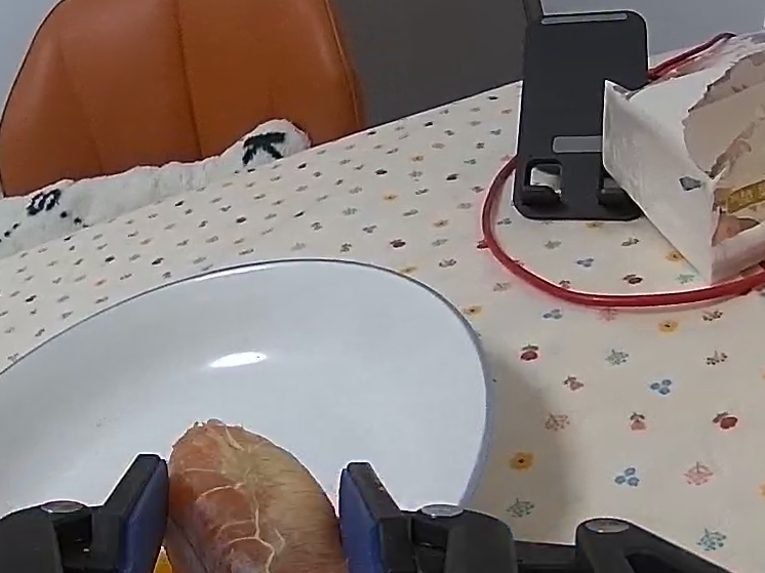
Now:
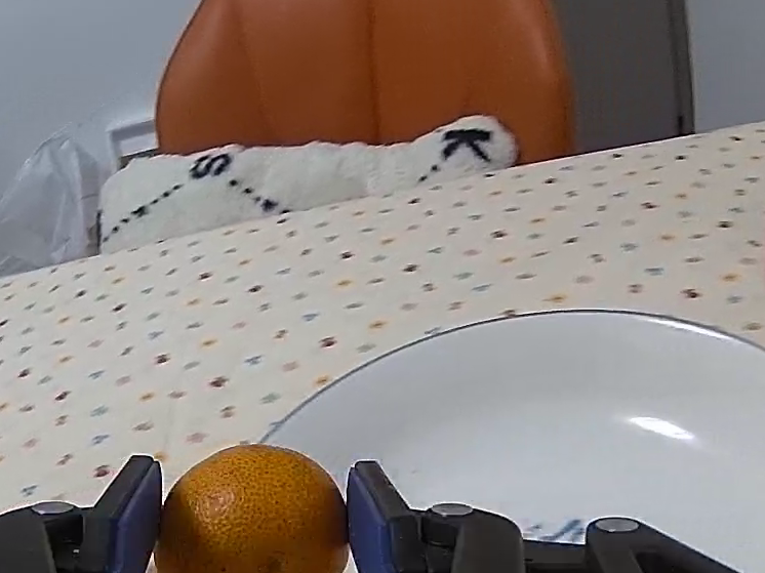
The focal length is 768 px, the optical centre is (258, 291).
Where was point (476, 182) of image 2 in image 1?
[237, 178]
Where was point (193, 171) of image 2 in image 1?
[29, 209]
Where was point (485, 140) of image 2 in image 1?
[280, 142]
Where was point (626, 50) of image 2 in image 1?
[482, 42]
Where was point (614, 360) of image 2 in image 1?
[264, 305]
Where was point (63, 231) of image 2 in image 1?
out of view
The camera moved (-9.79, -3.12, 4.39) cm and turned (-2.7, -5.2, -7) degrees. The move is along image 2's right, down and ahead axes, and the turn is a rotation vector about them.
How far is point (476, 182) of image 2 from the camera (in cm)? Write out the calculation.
In image 1: (237, 178)
Lens distortion: too large to triangulate
Estimated depth ≈ 48.4 cm
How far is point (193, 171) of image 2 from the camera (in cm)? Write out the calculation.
In image 1: (29, 209)
Lens distortion: too large to triangulate
Estimated depth ≈ 80.5 cm
